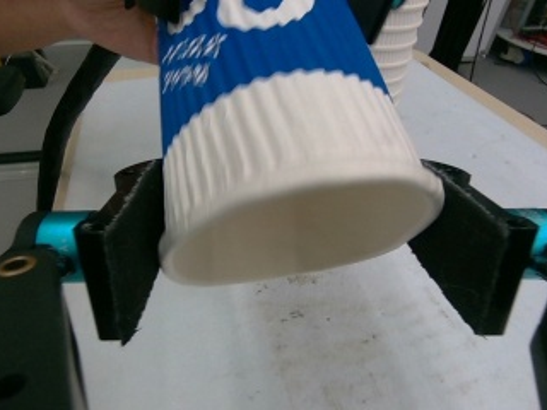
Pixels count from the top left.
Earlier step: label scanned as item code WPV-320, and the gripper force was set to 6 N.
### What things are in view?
A blue and white ribbed cup, part of a hand, black gripper jaws, another white ribbed item behind, and a pale tabletop.

### Find the depth of the point at 455,240. Use inches.
3.7 in.

### Quick one: depth of the cup at 289,146? Use inches.
2.9 in.

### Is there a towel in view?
No, there's no towel.

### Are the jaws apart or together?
Apart

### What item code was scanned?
The scanned item code was WPV-320.

